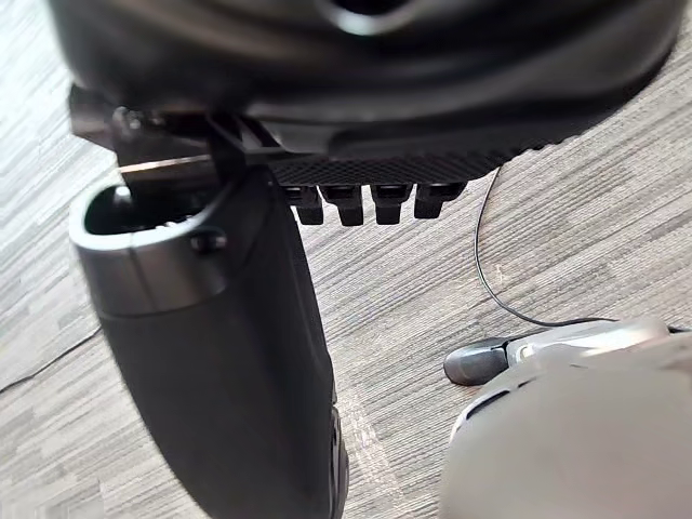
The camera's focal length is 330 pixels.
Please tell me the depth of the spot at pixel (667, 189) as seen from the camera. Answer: 50 cm
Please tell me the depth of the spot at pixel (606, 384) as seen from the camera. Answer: 17 cm
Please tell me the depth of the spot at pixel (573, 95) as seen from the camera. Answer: 5 cm
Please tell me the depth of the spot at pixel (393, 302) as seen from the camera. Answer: 60 cm
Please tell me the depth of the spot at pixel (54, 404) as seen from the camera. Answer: 82 cm
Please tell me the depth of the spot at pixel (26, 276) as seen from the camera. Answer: 93 cm
